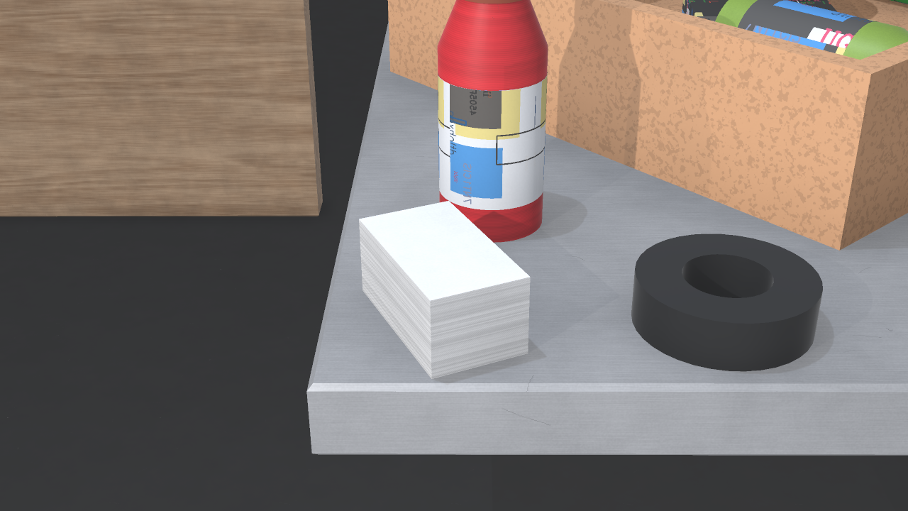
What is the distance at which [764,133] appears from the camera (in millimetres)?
460

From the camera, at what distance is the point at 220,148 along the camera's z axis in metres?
2.301

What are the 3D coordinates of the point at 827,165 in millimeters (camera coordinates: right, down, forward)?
(150, -36, 442)

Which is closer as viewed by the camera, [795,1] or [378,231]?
[378,231]

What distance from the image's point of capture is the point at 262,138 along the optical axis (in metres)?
2.290

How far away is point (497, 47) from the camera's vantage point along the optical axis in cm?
42.1

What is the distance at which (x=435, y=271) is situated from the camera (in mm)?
373

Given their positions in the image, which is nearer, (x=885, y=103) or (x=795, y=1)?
(x=885, y=103)

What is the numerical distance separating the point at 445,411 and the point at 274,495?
1.268m

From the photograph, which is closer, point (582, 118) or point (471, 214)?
point (471, 214)

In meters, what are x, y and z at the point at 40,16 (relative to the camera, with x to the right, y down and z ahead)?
(-0.815, -0.470, 2.173)

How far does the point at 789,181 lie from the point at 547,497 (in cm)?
117.4

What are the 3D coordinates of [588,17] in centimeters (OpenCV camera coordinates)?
(6.3, -11.1, 51.6)

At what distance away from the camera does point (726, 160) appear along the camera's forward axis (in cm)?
48.0

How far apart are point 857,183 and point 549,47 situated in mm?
170

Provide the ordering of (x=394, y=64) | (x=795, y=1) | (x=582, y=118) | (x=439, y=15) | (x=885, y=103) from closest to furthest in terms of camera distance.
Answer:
(x=885, y=103)
(x=582, y=118)
(x=439, y=15)
(x=394, y=64)
(x=795, y=1)

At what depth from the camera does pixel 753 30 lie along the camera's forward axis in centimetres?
58.7

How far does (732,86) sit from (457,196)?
0.126 m

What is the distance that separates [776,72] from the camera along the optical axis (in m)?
0.446

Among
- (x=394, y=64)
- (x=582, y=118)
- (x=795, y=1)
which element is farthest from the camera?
(x=795, y=1)

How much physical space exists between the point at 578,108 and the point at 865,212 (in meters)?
0.149

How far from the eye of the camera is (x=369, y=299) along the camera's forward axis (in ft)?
1.369

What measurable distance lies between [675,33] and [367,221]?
0.555ft
